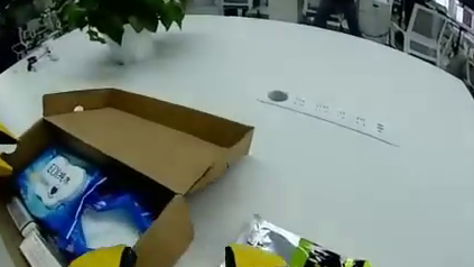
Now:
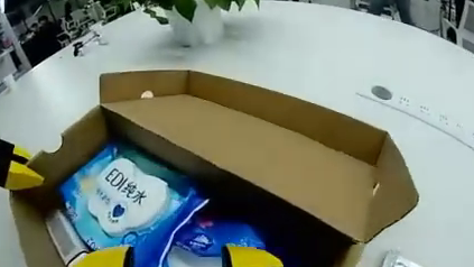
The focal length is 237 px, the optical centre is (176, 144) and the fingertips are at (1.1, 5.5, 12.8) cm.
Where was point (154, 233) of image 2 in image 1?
[73, 202]
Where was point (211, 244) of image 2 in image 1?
[107, 205]
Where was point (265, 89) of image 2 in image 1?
[165, 101]
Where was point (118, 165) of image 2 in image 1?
[56, 161]
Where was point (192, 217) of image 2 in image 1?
[95, 189]
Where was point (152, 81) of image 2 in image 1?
[83, 98]
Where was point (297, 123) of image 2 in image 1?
[185, 126]
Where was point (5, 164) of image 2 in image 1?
out of view
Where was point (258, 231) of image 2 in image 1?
[135, 196]
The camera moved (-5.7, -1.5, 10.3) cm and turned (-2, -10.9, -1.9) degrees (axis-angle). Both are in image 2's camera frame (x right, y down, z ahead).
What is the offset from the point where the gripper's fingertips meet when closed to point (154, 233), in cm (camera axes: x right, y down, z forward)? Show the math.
Match in image 1: (73, 202)
Lens distortion: large, but it mostly cancels out here
With the camera's turn undone = (73, 202) rotated by (2, 10.9, 1.9) degrees = (122, 188)
Shift in y = 188 − 233 = -45 px
Pixels from centre = 188 − 144 = 44 px
Depth = (focal length × move down − pixels from centre × move ahead) / shift = (237 × (-1.5) − 44 × 10.3) / (-45) = (-355.5 − 453.2) / (-45) = -808.7 / (-45) = 18.0 cm
Right of the camera ≈ -1.8 cm
Down from the camera ≈ 7.2 cm
Offset = (right, down, depth) − fingertips = (-1.8, 7.2, 18.0) − (1.1, 5.5, 12.8) = (-2.9, 1.7, 5.2) cm
Between the fingers? no
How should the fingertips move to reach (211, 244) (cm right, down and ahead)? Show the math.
Match in image 1: (107, 205)
Lens distortion: too large to triangulate
Estimated depth ≈ 16.0 cm
Right of the camera ≈ 2.5 cm
Down from the camera ≈ 7.2 cm
Offset = (right, down, depth) − fingertips = (2.5, 7.2, 16.0) − (1.1, 5.5, 12.8) = (1.4, 1.7, 3.2) cm
Between the fingers? no
